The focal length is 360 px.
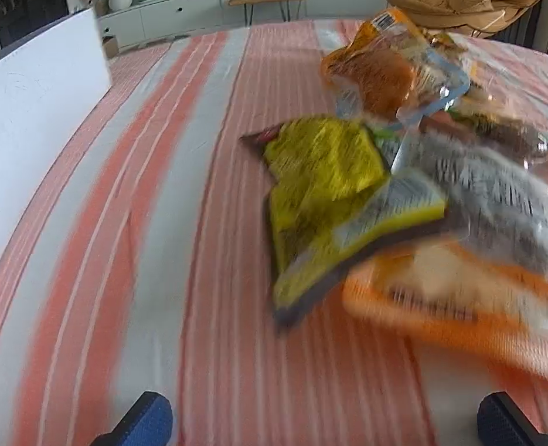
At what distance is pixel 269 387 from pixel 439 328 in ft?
0.202

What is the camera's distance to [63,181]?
23.4 centimetres

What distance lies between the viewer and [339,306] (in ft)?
0.445

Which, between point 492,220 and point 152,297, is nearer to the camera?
point 492,220

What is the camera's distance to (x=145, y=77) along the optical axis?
0.371 m

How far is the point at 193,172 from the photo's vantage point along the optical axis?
21.3 centimetres

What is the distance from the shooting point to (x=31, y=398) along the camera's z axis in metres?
0.117

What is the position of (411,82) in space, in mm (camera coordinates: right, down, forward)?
(79, -88, 196)

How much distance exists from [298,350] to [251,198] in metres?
0.089

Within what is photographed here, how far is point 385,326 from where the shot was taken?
0.127 metres

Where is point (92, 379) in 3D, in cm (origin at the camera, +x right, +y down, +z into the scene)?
(-7.5, 5.8, 12.2)

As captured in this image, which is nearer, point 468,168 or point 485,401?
point 485,401

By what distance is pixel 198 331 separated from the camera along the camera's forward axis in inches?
5.29

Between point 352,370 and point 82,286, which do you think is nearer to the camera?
point 352,370

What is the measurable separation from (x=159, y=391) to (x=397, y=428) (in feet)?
0.280

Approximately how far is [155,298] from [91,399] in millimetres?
51

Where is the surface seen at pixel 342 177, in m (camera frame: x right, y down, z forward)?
(0.026, -0.018, 0.139)

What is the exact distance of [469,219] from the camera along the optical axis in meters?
0.127

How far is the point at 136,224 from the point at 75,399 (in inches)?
3.77

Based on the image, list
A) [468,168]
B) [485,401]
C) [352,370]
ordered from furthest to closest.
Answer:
[468,168]
[352,370]
[485,401]

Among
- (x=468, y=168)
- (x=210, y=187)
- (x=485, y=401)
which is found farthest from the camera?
(x=210, y=187)

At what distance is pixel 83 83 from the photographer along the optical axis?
0.305 meters

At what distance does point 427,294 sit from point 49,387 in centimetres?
15.5
